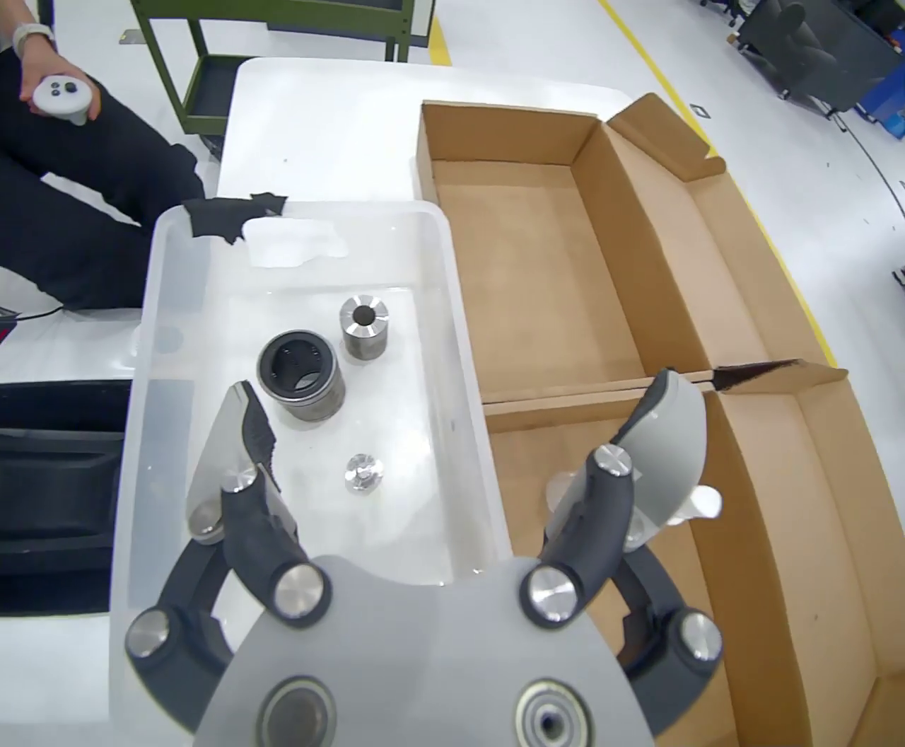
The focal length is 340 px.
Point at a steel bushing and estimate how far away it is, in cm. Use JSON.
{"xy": [364, 330], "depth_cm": 25.9}
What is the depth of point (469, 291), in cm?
34.1
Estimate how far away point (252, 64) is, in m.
0.42
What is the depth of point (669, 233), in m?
0.34
